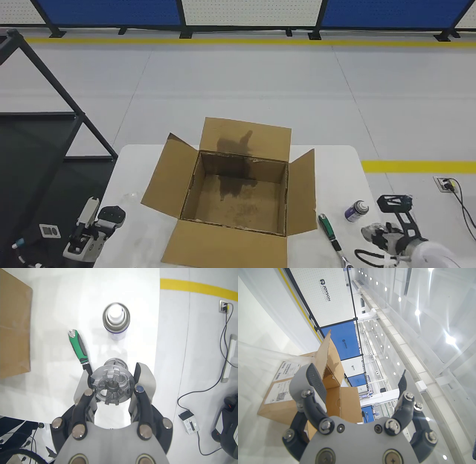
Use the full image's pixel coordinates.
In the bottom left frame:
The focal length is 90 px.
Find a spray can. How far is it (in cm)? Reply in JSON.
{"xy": [116, 322], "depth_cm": 13.0}
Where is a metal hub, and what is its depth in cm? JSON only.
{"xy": [110, 386], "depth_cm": 11.2}
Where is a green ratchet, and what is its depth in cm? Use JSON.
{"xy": [77, 347], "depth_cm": 22.2}
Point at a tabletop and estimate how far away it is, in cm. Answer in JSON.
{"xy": [55, 296], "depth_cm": 22.7}
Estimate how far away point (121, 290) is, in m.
0.22
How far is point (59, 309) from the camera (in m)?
0.23
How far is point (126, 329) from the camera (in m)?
0.15
